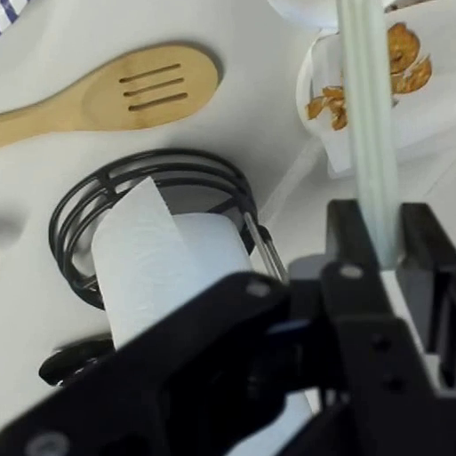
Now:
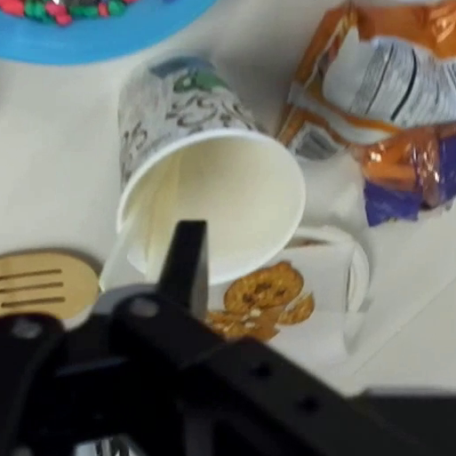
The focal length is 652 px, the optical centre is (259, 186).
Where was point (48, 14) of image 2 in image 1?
out of view
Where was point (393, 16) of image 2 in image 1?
out of view
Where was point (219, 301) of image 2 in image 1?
[336, 77]
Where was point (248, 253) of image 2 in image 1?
out of view
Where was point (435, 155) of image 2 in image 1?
out of view
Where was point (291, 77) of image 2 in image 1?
out of view
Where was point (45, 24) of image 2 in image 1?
out of view
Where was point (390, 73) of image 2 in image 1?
out of view
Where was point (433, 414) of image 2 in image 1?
on the gripper
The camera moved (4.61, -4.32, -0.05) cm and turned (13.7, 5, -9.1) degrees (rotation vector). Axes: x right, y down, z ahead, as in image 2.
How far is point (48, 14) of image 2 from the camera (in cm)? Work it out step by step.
Same point in image 1: out of view, so can't triangulate
Depth by eye: about 28.9 cm
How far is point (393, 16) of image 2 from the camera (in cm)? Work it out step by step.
Same point in image 1: out of view, so can't triangulate
Depth by eye: about 34.3 cm
